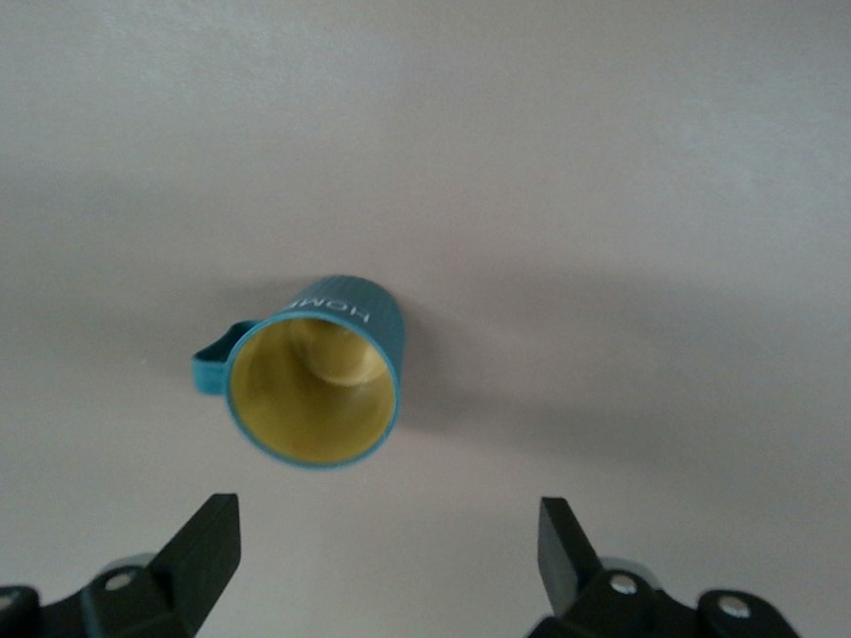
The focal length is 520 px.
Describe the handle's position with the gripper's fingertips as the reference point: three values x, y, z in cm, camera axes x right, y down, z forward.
[-10.1, -3.9, 9.5]
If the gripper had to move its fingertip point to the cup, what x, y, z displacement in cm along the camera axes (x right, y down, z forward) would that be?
[-6.8, -2.5, 16.9]
